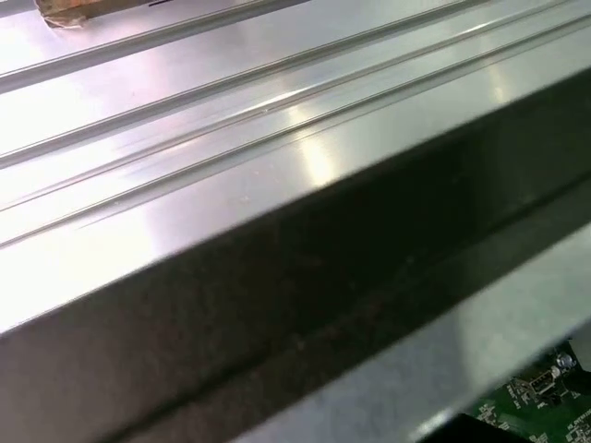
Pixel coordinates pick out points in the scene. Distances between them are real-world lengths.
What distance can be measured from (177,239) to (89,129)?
72mm

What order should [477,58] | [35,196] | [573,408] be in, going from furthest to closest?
[477,58] → [573,408] → [35,196]

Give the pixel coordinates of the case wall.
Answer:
(276, 278)

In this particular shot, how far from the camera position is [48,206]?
17.5 cm

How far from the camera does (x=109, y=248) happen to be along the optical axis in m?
0.176

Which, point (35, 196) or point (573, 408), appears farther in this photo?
point (573, 408)

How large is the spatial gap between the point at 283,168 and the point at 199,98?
59 mm

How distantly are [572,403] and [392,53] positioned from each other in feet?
0.728

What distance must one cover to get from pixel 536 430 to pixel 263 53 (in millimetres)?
250

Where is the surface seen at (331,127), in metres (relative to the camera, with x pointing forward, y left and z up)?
(0.207, -0.021, 0.056)

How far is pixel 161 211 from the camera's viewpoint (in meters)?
0.184

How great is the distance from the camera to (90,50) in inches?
7.44

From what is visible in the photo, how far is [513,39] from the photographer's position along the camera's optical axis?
0.239 m

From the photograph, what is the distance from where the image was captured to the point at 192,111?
0.639 feet

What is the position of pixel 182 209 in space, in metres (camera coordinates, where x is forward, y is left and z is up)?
(0.185, 0.057, 0.008)

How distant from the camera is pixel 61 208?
0.578ft

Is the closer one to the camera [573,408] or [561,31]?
[573,408]

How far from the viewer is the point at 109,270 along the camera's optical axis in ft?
0.569
